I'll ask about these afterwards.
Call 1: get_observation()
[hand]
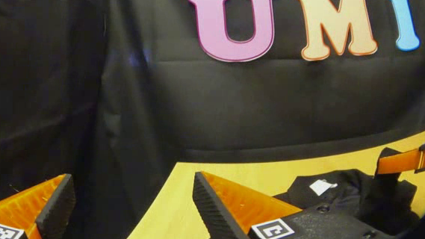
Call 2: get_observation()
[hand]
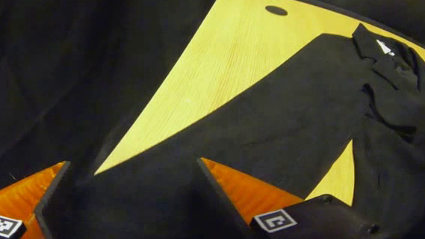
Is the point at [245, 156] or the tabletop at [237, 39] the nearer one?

point at [245, 156]

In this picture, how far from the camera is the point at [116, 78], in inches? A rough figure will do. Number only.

25

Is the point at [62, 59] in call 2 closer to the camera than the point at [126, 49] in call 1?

Yep.

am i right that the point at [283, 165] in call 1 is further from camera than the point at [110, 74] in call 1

Nope.

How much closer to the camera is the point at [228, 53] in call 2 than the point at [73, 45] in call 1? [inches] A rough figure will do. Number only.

8

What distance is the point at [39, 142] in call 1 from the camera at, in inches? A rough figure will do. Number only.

16

